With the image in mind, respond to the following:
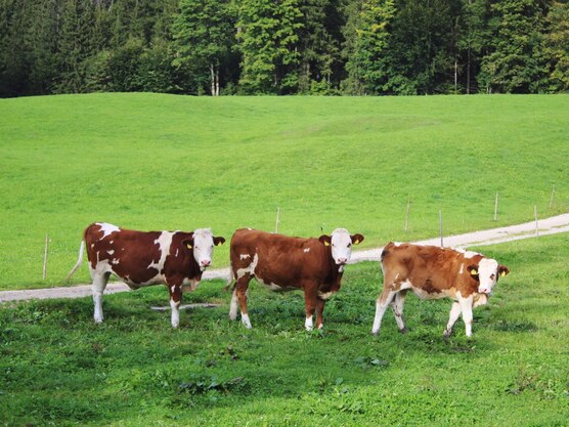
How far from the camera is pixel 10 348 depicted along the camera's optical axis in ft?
47.8

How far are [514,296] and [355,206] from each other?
23755 mm

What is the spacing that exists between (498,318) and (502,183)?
112ft

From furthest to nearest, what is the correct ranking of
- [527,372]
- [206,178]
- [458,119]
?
[458,119], [206,178], [527,372]

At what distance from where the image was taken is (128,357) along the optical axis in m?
14.1

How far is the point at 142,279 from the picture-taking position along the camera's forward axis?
1768 cm

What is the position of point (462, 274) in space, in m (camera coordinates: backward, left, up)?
(-16.31, -3.68, -1.27)

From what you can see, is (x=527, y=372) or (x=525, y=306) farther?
(x=525, y=306)

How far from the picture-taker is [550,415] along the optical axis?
11.7 meters

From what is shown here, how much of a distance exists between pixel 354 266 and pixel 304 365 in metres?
13.6

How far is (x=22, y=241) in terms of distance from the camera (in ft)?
115

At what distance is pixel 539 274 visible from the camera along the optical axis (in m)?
25.1

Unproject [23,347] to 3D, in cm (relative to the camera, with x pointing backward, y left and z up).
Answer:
(-1477, 489, -251)

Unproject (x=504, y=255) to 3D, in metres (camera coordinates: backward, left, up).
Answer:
(-28.78, -8.03, -1.53)

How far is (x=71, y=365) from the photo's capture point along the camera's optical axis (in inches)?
536

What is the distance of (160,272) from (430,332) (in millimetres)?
6047

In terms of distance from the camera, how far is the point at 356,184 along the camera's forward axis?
5001cm

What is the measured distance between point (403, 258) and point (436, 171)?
37424mm

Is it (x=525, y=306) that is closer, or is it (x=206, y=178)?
(x=525, y=306)

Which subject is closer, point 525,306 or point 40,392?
point 40,392

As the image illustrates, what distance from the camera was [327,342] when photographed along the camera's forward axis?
15622mm

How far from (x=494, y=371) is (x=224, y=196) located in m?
34.8

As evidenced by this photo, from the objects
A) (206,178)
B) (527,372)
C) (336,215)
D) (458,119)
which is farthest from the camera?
(458,119)
